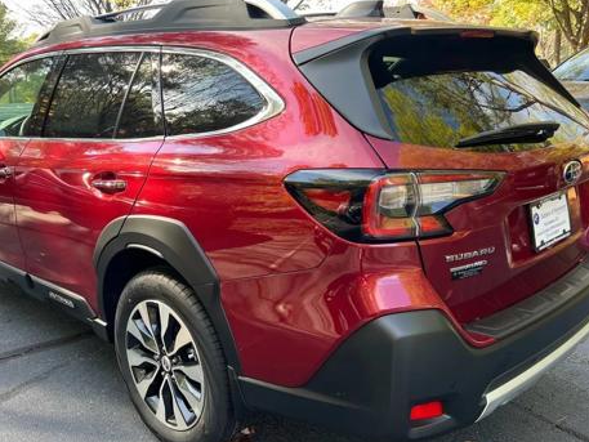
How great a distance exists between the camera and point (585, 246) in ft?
8.67

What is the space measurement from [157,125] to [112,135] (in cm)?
30

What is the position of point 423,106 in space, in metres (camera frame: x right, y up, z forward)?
(0.43, 0.39, 2.06)

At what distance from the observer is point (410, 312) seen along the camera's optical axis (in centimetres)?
179

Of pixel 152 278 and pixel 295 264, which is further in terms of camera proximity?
pixel 152 278

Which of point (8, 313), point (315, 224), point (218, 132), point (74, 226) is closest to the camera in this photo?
point (315, 224)

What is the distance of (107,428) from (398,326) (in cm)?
161

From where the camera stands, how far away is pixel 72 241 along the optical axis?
2.80 metres

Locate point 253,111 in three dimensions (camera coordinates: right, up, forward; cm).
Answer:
(-15, 39, 213)

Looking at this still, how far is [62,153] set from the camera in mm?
2810

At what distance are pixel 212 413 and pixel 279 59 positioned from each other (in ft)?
4.39

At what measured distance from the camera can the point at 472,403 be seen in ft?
6.33

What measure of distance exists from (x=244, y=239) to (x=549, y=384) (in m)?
1.97

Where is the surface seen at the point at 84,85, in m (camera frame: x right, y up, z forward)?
(-1.03, 0.66, 2.91)

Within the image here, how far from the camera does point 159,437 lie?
255 cm

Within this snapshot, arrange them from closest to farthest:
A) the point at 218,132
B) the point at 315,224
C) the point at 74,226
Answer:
the point at 315,224
the point at 218,132
the point at 74,226

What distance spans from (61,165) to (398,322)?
1824mm

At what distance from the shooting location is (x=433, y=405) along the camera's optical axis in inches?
74.1

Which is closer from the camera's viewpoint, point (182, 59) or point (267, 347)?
point (267, 347)

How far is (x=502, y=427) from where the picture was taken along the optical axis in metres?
2.74

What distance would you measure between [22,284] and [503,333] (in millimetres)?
2580

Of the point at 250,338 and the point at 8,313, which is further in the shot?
the point at 8,313

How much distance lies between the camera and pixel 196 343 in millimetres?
2270
